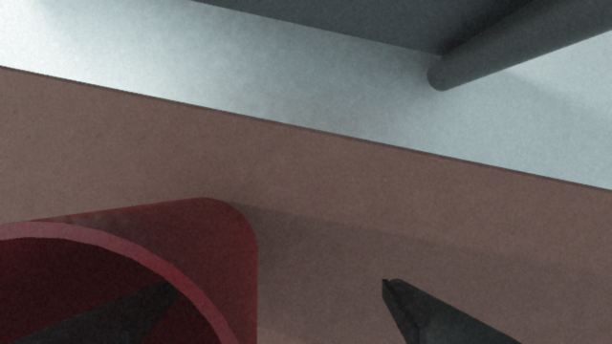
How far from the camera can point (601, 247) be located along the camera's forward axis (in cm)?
15.7

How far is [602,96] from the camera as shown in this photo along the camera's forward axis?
2.736 ft

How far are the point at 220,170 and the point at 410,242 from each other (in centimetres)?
10.6

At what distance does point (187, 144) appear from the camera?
14.6cm

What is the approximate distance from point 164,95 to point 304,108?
385 mm

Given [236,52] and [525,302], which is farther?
[236,52]

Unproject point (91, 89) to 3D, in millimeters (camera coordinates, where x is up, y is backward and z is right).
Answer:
(40, -142, -105)

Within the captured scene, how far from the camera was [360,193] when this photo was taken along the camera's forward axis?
0.151 metres

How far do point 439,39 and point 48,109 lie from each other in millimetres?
787

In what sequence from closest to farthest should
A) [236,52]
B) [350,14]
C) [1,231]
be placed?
[1,231], [350,14], [236,52]

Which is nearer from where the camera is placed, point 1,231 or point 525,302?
point 1,231

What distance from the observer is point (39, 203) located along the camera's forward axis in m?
0.146

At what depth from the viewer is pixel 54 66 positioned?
0.783 meters

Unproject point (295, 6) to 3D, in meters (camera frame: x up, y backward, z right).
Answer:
(0.394, -0.690, -0.024)

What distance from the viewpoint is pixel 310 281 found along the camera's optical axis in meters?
0.154

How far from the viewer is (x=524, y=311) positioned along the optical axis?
160mm

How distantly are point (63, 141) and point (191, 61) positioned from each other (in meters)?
0.734
